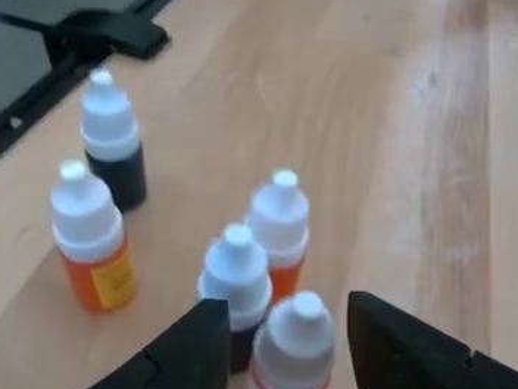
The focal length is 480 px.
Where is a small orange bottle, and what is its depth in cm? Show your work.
Pixel: (292, 357)
Endpoints: (251, 357), (329, 371)
Size in pixels = √((329 - 251)² + (371 - 357)²) = 79 px
Real size ≈ 1.7 cm
Depth = focal length × real size / size in pixels = 480 × 1.7 / 79 = 10.3 cm
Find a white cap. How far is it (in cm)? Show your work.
Pixel: (109, 121)
Endpoints: (91, 72), (118, 159)
Size in pixels = √((118 - 91)² + (159 - 72)²) = 91 px
Real size ≈ 2.7 cm
Depth = focal length × real size / size in pixels = 480 × 2.7 / 91 = 14.2 cm
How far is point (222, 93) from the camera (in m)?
0.221
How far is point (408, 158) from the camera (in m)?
0.198
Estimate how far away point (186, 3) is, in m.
0.282
